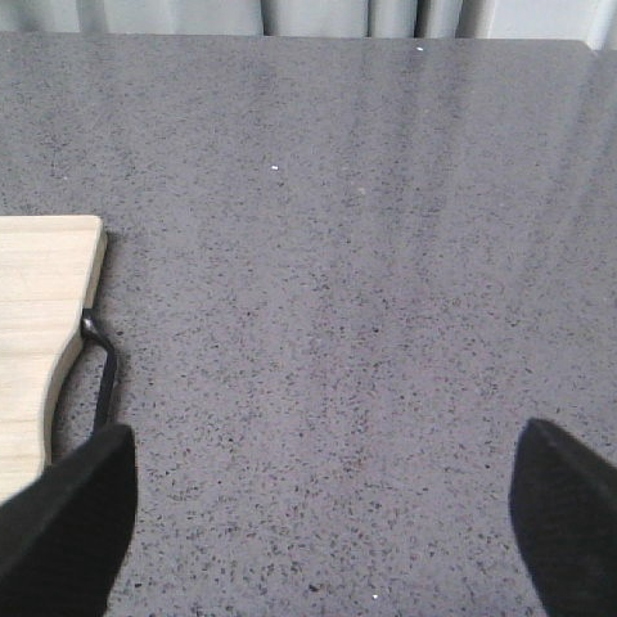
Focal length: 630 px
Q1. Say whether the wooden board located at (5,282) is less than 19 centimeters from the pincer tips. Reply YES or NO.
A1. NO

